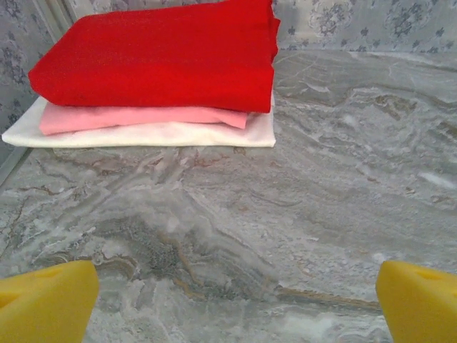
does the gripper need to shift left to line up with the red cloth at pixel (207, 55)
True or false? true
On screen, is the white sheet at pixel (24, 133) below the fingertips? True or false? False.
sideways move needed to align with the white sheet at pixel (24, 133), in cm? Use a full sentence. Lining my fingers up with the white sheet at pixel (24, 133) takes a sideways move of 23.2 cm left.
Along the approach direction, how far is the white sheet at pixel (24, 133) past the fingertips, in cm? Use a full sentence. Along the gripper's pointing direction, the white sheet at pixel (24, 133) lies ahead of the fingertips by 22.2 cm.
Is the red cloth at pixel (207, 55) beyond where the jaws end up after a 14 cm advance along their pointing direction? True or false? true
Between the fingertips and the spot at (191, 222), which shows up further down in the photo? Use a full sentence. The fingertips are further down in the photo.
